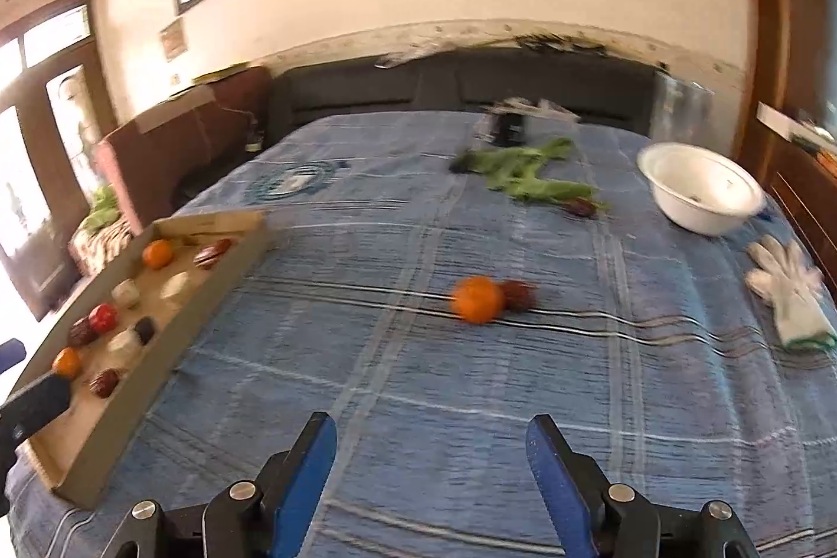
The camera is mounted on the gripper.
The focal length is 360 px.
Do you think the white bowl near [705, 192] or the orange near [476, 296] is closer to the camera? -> The orange is in front.
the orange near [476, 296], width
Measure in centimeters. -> The orange near [476, 296]: about 3.4 centimeters.
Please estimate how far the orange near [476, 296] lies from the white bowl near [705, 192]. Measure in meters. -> 0.342 meters or so.
